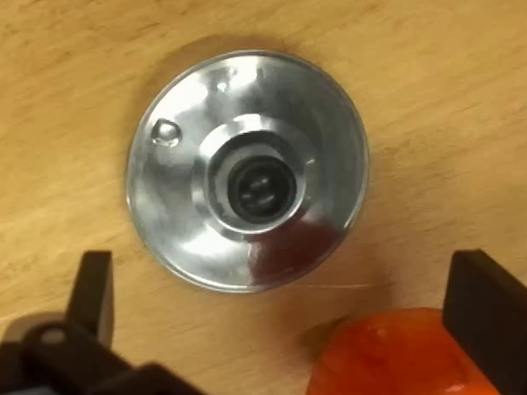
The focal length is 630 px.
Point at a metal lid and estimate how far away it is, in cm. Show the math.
Location: (248, 155)
Opposite edges: (185, 278), (308, 63)
Apparent size = sqrt((308 - 185)^2 + (278 - 63)^2) = 248 px
Real size ≈ 9.2 cm
Distance = focal length * real size / apparent size = 630 * 9.2 / 248 = 23.4 cm
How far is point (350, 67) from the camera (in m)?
0.236
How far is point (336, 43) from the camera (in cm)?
23.3
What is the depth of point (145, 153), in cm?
22.8
